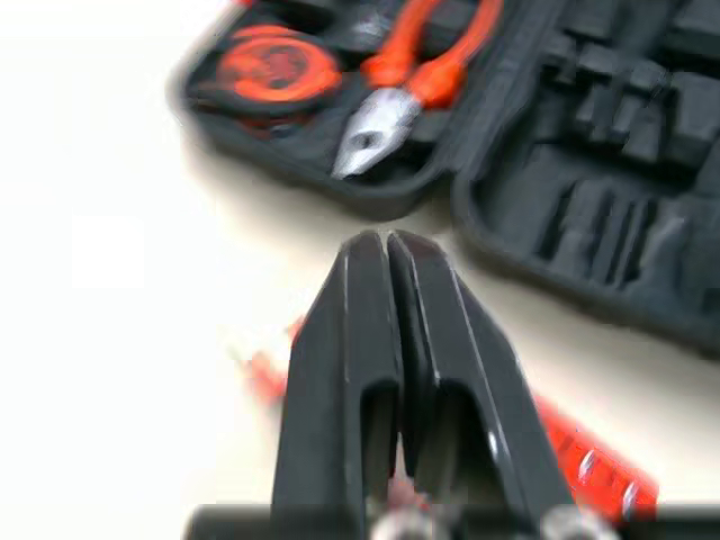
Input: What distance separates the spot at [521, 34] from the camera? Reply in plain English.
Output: The spot at [521, 34] sits 22.9 centimetres from the camera.
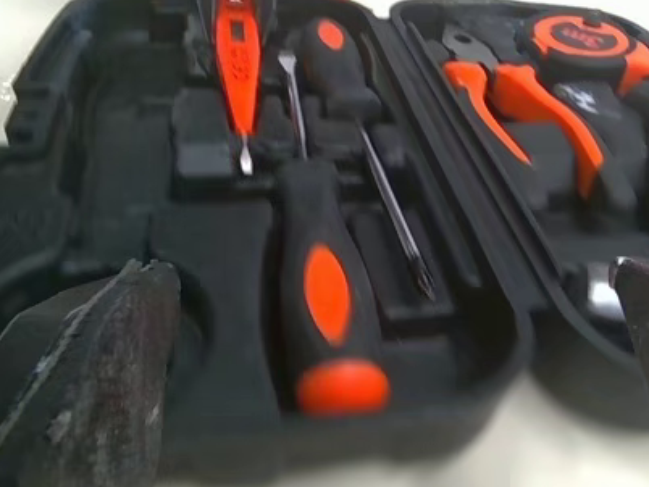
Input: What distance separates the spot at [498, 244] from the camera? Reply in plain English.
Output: The spot at [498, 244] sits 17.8 centimetres from the camera.
